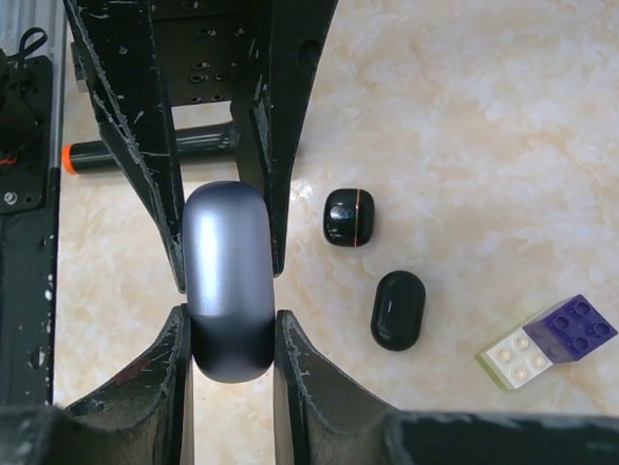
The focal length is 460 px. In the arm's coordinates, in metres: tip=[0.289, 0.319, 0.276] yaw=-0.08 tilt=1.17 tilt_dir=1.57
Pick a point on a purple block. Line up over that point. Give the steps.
Purple block: at (570, 330)
Where the gripper would land: (240, 319)
Error right in the picture ~ 0.182 m
Error up in the picture ~ 0.017 m (as if seen from straight overhead; perspective puts the point's pixel below the landing spot)
Picture right, in the arm's axes = (cos(yaw), sin(yaw)) = (cos(-0.08), sin(-0.08)) = (0.997, -0.080)
Picture up, in the arm's axes = (-sin(yaw), cos(yaw)) = (0.080, 0.997)
Move = error right * picture right + error up * picture up = 0.182 * (0.997, -0.080) + 0.017 * (0.080, 0.997) = (0.183, 0.002) m
Goal = tip + move = (0.289, 0.319) + (0.183, 0.002) = (0.472, 0.321) m
Distance to move = sqrt(0.183**2 + 0.002**2) = 0.183 m
Lined up already (within 0.02 m)? 0.183 >= 0.02, so no
